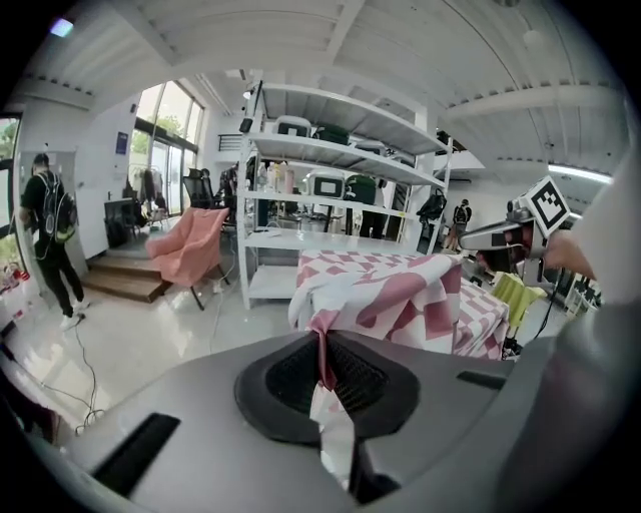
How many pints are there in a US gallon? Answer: 8 pints
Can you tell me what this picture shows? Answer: A fisheye view from a gripper holding pink and white checkered cloth in a bright white room with metal shelves, an armchair and a few people.
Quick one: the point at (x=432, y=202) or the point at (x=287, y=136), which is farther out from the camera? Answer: point at (x=432, y=202)
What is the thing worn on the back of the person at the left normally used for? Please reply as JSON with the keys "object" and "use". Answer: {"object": "backpack", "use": "carrying belongings on the back"}
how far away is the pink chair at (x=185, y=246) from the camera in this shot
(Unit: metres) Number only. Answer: 0.97
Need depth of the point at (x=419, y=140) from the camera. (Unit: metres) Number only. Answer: 1.16
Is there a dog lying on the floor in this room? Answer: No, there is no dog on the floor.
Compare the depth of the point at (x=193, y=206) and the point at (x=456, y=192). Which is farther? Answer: point at (x=456, y=192)
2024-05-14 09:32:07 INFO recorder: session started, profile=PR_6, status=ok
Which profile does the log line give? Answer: PR_6
